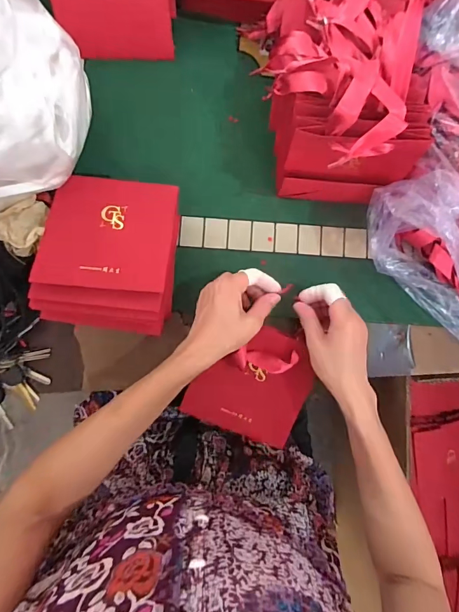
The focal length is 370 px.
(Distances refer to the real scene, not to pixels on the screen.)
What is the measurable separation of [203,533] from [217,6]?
2.014ft

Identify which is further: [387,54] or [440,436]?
[440,436]

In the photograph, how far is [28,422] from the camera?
99.9cm

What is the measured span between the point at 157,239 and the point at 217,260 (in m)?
0.089

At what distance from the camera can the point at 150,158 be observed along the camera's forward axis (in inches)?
20.19

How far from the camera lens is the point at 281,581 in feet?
1.002

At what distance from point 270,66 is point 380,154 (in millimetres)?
166

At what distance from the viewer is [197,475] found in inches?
19.43

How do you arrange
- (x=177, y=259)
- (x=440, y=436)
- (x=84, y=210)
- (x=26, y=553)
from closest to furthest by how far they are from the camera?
(x=26, y=553) < (x=84, y=210) < (x=177, y=259) < (x=440, y=436)

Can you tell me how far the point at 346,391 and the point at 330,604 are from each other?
178mm

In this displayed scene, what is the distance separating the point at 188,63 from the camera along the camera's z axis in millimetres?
501

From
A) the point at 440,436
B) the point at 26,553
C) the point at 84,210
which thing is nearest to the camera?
the point at 26,553

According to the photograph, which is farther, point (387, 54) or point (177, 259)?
point (177, 259)

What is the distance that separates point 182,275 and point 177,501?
0.829 ft

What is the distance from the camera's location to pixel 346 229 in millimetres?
484

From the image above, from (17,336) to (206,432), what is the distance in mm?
277

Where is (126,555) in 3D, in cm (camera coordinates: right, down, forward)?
(-7.7, 18.8, 29.8)

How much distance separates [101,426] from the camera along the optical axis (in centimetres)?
38.3

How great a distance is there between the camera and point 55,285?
41.1 cm

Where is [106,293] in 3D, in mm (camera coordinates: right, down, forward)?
(-135, -15, 420)

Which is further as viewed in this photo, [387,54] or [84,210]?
[84,210]

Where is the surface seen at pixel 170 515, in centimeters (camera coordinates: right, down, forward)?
(-5.3, 19.0, 35.6)

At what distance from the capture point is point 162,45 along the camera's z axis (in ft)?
1.560
